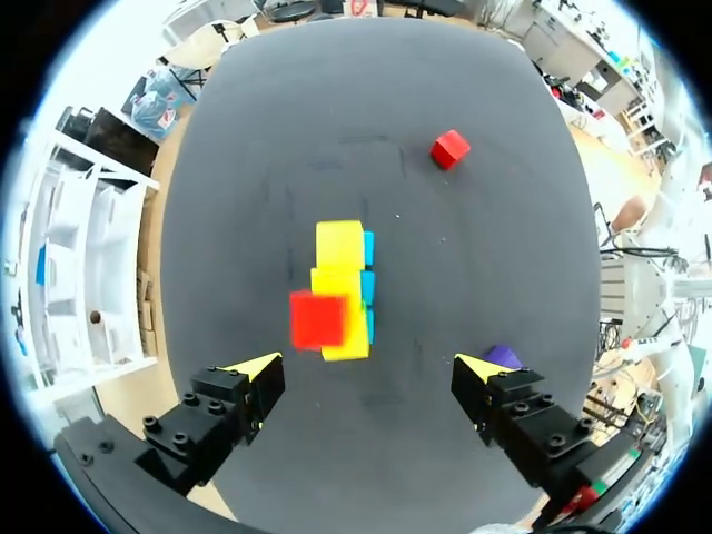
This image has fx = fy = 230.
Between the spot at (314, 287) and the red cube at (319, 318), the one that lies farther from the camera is the spot at (314, 287).
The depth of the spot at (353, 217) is 10 in.
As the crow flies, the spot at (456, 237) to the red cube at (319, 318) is 7 in.
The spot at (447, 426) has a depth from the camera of 9 in.
